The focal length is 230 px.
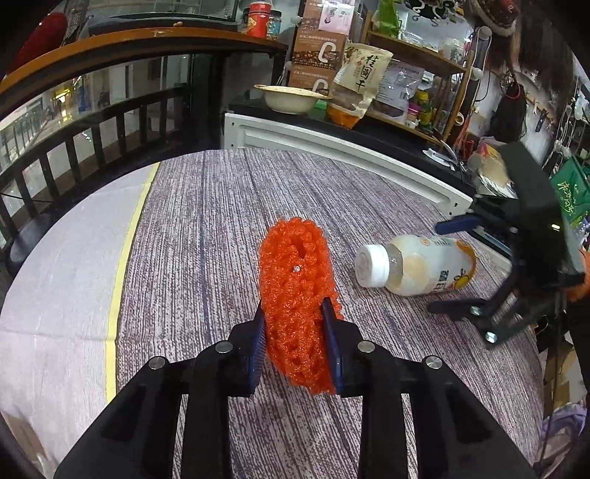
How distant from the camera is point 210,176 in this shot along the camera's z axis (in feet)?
1.060

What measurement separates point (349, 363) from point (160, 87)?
56.26 inches

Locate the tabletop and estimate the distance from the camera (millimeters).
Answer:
[192, 236], 231 millimeters

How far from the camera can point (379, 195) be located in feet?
1.209

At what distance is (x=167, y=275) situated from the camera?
190 millimetres

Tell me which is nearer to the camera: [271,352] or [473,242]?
[271,352]

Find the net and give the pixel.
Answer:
[295, 287]

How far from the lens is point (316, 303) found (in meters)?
0.112

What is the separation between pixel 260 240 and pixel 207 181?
14.9cm

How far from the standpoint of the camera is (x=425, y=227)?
32.5 centimetres

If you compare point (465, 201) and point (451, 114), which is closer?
point (465, 201)

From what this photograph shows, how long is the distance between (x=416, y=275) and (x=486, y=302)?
0.234 ft

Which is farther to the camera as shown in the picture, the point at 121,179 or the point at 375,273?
the point at 121,179

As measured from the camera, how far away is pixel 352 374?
0.068 meters

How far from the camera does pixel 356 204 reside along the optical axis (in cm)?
32.8

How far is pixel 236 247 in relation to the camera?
0.231 meters

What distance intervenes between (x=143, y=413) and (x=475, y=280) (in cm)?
37.9

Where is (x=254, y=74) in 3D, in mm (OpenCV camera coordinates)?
(-203, -842, 857)

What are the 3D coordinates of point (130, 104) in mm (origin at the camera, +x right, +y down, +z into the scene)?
(-780, -676, 687)
